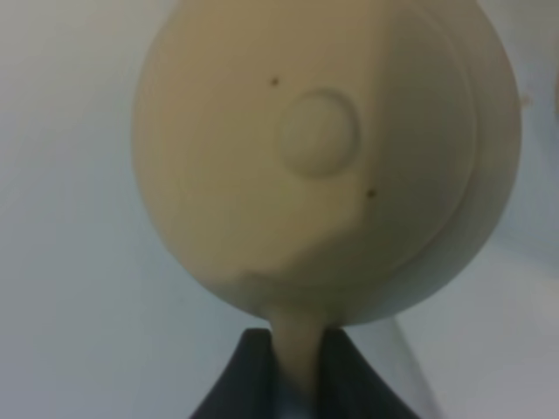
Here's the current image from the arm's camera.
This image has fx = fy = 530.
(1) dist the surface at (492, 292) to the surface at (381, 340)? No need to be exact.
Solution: roughly 71 millimetres
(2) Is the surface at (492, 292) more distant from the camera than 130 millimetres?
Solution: yes
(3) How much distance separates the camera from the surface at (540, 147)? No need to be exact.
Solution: roughly 249 millimetres
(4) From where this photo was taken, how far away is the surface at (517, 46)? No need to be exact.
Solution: roughly 233 millimetres
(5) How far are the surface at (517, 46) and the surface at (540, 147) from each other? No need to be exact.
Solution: roughly 48 millimetres
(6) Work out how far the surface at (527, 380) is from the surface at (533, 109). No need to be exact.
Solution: roughly 146 millimetres
